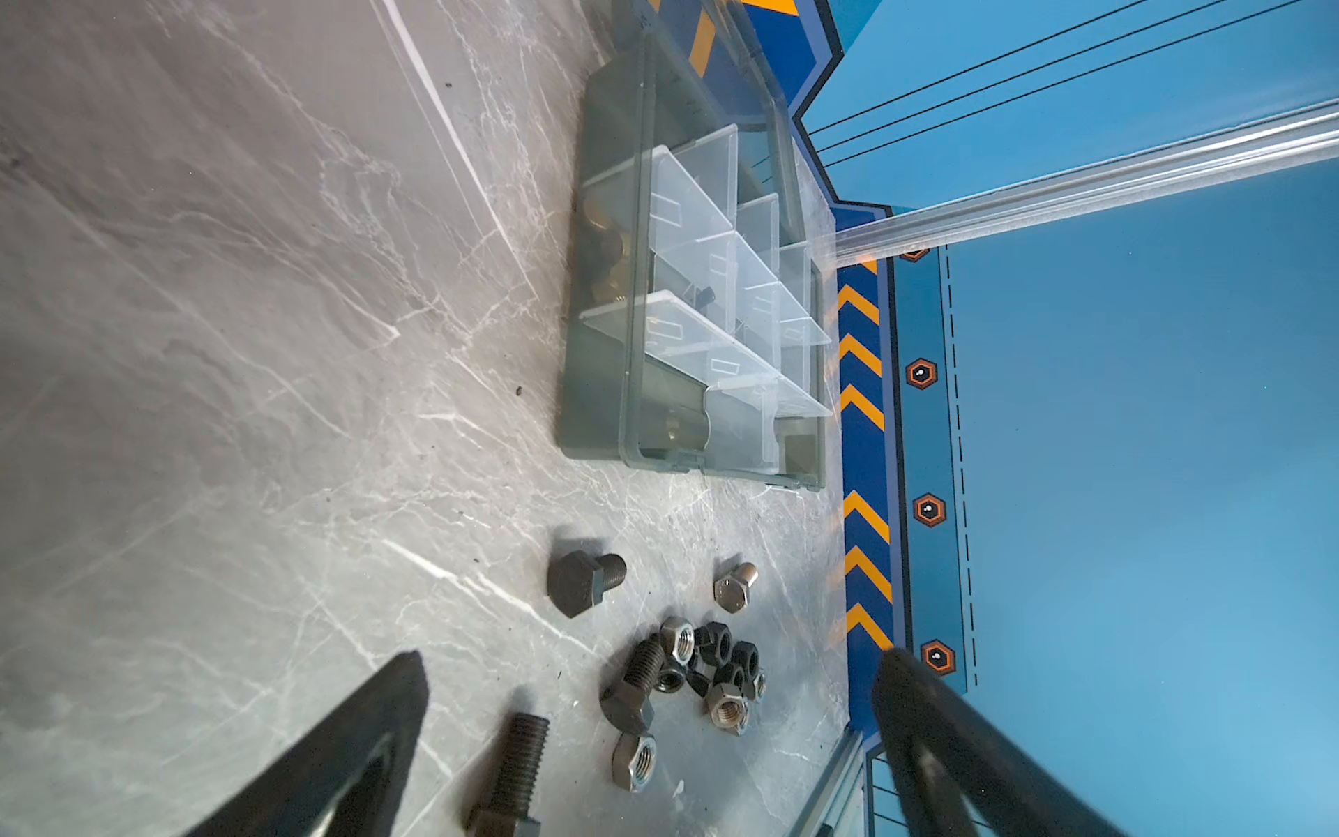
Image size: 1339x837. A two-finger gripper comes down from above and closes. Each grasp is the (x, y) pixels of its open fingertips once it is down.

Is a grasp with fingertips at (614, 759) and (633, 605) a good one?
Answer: No

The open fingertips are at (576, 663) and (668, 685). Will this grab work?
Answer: No

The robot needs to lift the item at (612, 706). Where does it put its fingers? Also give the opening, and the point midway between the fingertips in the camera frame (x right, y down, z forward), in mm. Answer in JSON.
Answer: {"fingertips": [[589, 654], [653, 700]], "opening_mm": 69, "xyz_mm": [-15, 133, 248]}

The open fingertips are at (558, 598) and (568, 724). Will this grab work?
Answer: No

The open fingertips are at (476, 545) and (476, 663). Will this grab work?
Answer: No

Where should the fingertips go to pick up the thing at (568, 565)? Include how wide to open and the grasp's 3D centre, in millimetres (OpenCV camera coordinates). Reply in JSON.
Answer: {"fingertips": [[564, 515], [566, 645]], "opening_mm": 55, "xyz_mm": [-40, 73, 216]}

